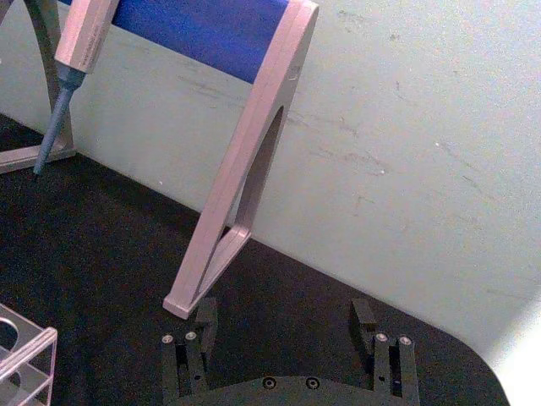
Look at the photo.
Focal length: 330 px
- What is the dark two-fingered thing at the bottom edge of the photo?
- A robot gripper
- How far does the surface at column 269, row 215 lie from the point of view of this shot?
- 44 cm
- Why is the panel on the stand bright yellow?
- The panel on the stand isn't yellow; it is blue.
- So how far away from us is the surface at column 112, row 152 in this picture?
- 47 cm
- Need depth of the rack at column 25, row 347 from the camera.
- 16 cm
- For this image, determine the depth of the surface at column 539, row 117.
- 32 cm
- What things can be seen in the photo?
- A stand with a blue panel, a pipette-like tool, part of a rack with round holes, gripper fingers, a black surface and a pale wall
